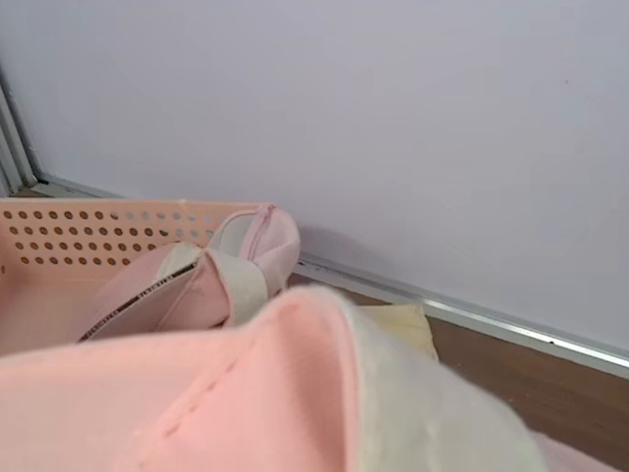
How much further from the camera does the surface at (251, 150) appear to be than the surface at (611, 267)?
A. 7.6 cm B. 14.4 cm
B

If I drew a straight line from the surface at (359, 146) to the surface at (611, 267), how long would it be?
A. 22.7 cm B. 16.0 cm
A

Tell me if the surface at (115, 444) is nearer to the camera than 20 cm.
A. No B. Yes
B

